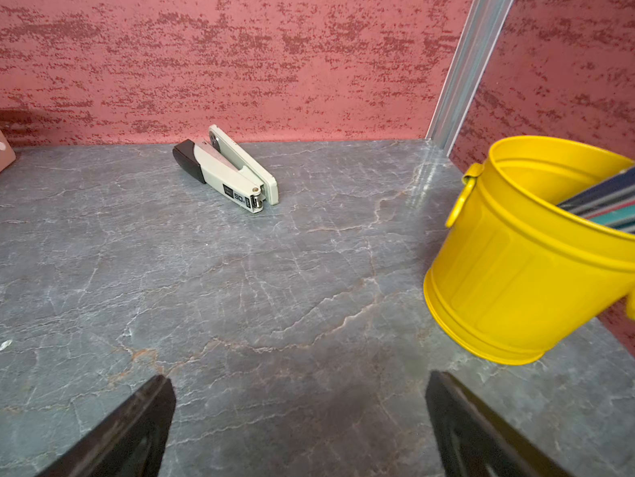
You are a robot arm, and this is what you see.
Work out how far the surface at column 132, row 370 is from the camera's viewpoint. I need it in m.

0.171

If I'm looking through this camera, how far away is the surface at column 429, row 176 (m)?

0.372

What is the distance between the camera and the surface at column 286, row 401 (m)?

0.171

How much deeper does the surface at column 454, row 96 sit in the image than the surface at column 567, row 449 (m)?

0.256

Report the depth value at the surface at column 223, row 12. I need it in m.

0.324

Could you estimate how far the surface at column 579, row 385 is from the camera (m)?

0.199

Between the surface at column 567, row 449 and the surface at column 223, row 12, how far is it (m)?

0.481

